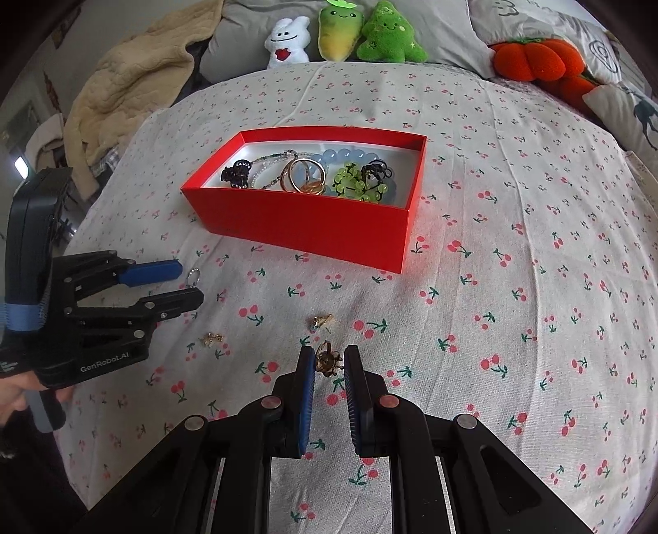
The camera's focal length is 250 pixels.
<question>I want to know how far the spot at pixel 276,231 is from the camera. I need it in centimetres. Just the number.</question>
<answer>17.3</answer>
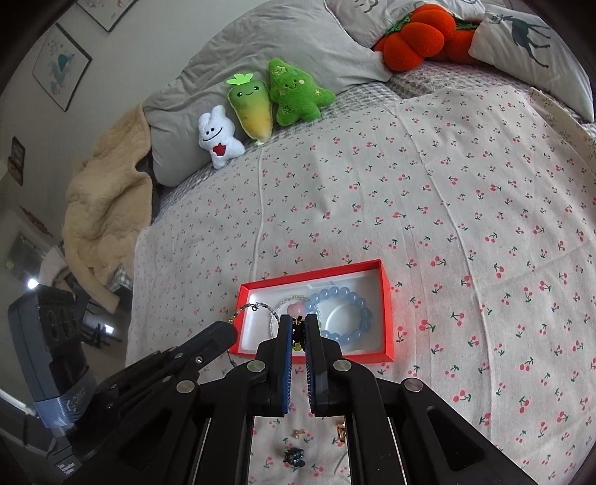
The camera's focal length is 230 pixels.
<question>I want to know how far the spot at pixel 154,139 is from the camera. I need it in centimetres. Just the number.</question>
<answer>65.4</answer>
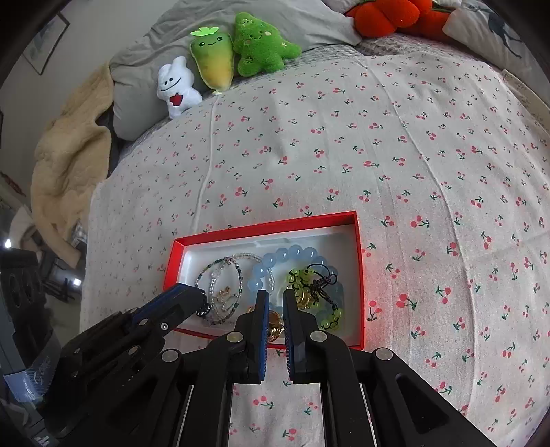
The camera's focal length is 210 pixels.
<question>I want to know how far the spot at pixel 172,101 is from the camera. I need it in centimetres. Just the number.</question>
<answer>43.0</answer>
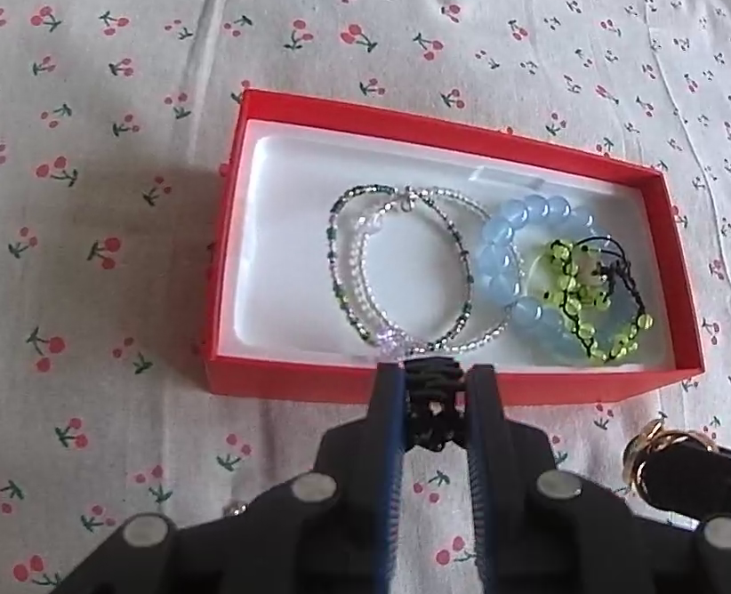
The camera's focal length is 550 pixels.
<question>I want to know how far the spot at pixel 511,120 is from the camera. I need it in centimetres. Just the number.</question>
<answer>25.5</answer>
